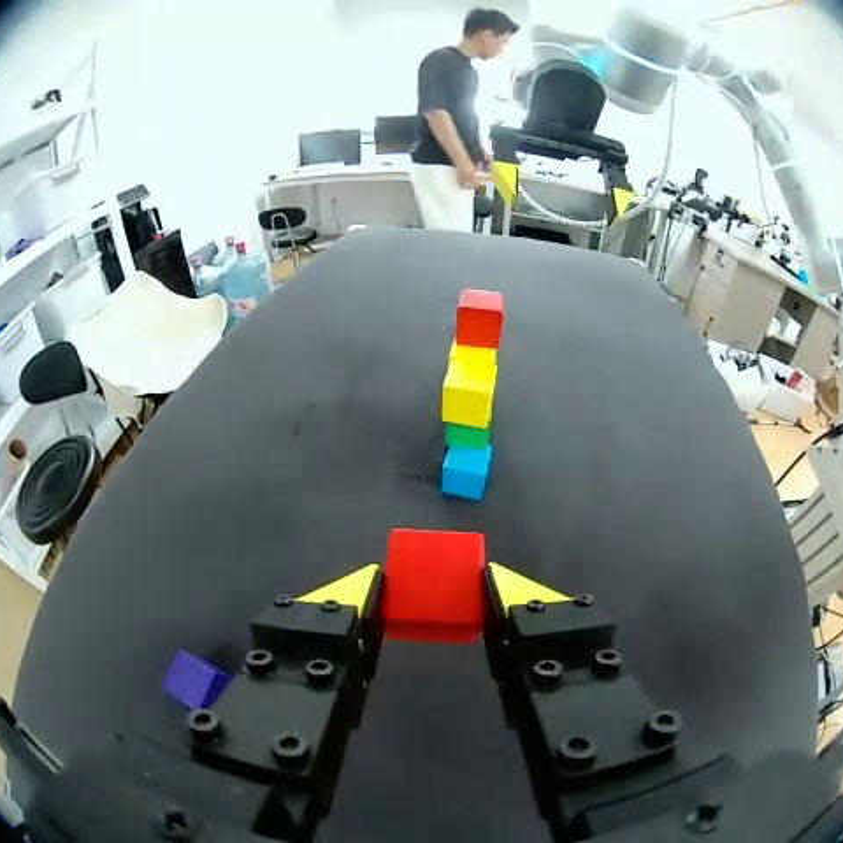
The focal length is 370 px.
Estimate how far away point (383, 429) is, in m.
0.321
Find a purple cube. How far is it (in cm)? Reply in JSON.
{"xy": [194, 680], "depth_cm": 13.9}
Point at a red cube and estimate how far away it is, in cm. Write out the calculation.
Location: (482, 306)
Edges: (457, 316), (500, 320)
Apparent size = √((500 − 457)² + (320 − 316)²) = 43 px
Real size ≈ 2.9 cm
Depth = focal length × real size / apparent size = 370 × 2.9 / 43 = 25.0 cm
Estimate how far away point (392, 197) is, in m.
2.829
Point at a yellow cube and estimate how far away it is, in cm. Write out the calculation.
Location: (471, 381)
Edges: (463, 424), (472, 363)
Apparent size = √((472 − 463)² + (424 − 363)²) = 62 px
Real size ≈ 4.0 cm
Depth = focal length × real size / apparent size = 370 × 4.0 / 62 = 23.9 cm
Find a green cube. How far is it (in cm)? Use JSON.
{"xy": [471, 438], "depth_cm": 25.7}
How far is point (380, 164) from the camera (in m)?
2.412
